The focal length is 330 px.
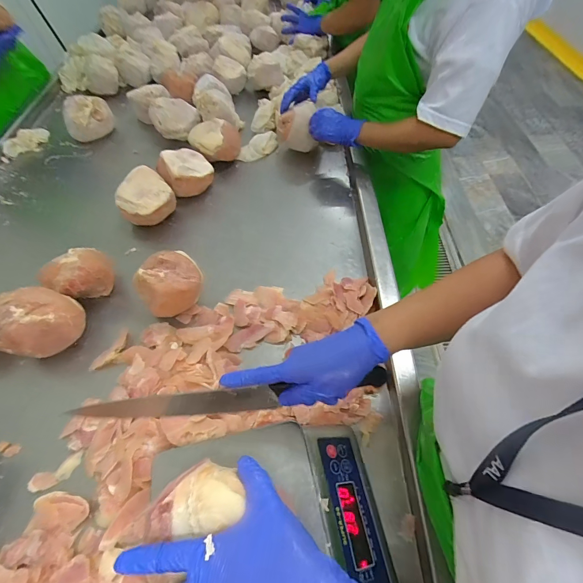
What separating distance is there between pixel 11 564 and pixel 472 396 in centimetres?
59.2

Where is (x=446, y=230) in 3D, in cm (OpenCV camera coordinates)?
(84.2, -33.0, 181.7)

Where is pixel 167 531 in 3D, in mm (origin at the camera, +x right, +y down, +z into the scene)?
(-106, 206, 286)

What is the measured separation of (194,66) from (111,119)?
15.63 inches

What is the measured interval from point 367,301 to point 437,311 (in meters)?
0.26

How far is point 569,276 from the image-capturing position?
21.1 centimetres

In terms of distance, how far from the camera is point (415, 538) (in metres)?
0.43

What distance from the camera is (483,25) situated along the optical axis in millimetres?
547

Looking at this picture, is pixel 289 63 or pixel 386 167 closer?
pixel 386 167

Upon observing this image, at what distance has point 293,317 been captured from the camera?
0.61 metres

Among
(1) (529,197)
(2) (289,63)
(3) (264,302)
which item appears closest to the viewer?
(3) (264,302)

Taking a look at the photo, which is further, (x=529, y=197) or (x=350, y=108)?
(x=529, y=197)

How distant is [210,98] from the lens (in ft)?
3.13

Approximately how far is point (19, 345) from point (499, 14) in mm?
948

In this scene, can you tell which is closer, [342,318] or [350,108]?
[342,318]

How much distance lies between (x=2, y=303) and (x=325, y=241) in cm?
59.3

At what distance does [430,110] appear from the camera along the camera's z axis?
0.64m

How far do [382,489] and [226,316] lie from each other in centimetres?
37.4

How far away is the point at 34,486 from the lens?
0.49 m

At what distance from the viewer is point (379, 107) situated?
0.80 metres

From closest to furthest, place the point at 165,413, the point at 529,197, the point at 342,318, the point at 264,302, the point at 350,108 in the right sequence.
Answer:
the point at 165,413 < the point at 342,318 < the point at 264,302 < the point at 350,108 < the point at 529,197

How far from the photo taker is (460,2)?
1.790ft

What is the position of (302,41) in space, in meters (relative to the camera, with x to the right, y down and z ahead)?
(0.044, -0.979, 1.306)
